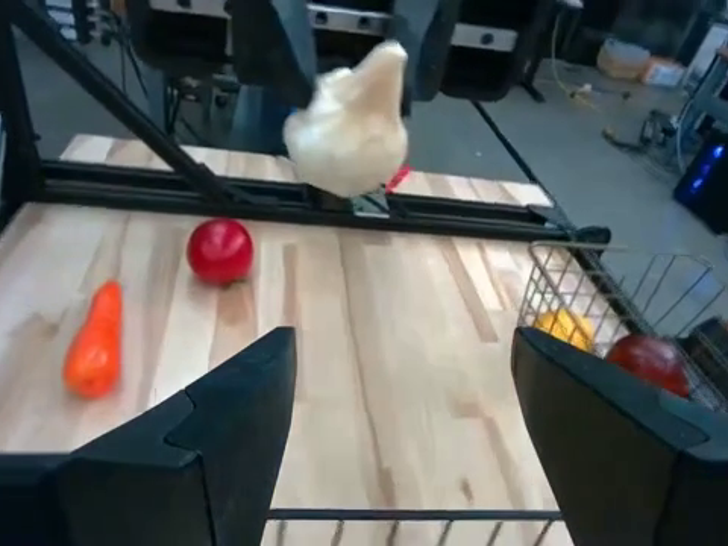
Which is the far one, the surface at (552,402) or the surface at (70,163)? That would be the surface at (70,163).
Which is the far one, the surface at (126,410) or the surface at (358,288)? That would be the surface at (358,288).
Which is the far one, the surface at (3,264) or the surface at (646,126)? That would be the surface at (646,126).
